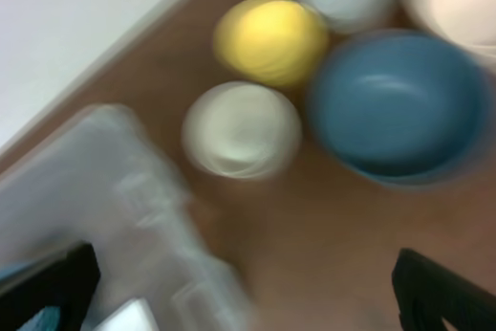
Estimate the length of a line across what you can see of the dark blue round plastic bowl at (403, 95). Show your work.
Actual size ≈ 17.0 cm
Opposite edges: (357, 170), (443, 42)
Size in the image = √((443 - 357)² + (170 - 42)²) = 154 px
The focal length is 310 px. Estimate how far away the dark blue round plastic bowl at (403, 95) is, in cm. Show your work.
Depth = focal length · actual size / size in the image = 310 · 17.0 / 154 = 34.2 cm
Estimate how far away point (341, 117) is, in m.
0.389
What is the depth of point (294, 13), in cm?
42.6
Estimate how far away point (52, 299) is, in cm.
7.7
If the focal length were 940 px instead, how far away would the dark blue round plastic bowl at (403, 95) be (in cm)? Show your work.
Depth = focal length · actual size / size in the image = 940 · 17.0 / 154 = 103.8 cm
